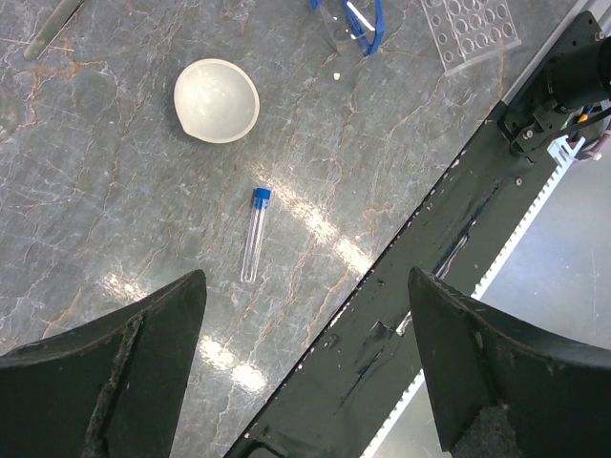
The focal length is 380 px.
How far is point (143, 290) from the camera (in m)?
0.300
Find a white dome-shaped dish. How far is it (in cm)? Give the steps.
Position in the image: (215, 94)
Edges: (175, 101), (259, 101)
Apparent size = 259 − 175 = 84 px
True size ≈ 6.5 cm
Distance = focal length × true size ÷ apparent size = 380 × 6.5 ÷ 84 = 29.4 cm
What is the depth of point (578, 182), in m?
0.465
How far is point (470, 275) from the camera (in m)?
0.410
